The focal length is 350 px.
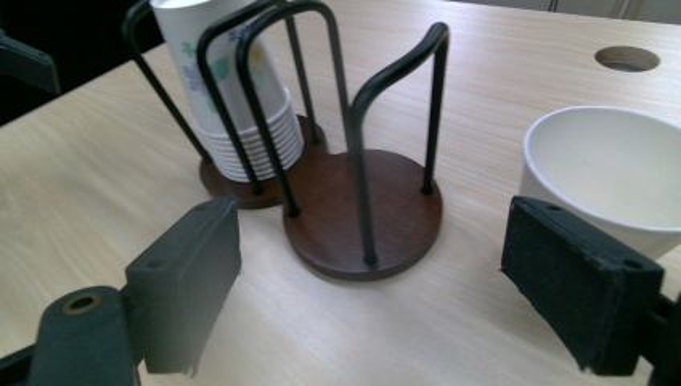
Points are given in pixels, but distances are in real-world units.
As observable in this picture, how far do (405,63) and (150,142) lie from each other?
304 mm

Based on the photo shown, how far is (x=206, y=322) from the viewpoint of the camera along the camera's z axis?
7.5cm

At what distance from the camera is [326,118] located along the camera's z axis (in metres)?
0.33

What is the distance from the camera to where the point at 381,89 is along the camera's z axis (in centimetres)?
12.1

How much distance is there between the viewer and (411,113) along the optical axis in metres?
0.31

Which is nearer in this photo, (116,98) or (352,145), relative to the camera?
(352,145)

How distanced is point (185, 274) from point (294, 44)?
0.19 metres

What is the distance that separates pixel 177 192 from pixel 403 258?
7.65 inches

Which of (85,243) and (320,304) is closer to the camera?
(320,304)

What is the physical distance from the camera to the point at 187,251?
7.0 cm

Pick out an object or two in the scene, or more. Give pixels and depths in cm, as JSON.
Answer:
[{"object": "cup", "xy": [611, 171], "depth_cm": 17.9}]

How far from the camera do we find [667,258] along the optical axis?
0.623 feet

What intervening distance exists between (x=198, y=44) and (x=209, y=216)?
0.13 meters

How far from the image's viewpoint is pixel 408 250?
20.4 cm

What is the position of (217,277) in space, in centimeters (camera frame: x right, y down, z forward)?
(-2.8, 2.0, 8.1)

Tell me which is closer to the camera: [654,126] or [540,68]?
[654,126]

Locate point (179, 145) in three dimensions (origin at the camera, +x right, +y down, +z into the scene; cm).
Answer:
(-15.3, -4.5, 33.1)

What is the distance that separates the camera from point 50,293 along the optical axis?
0.769 ft
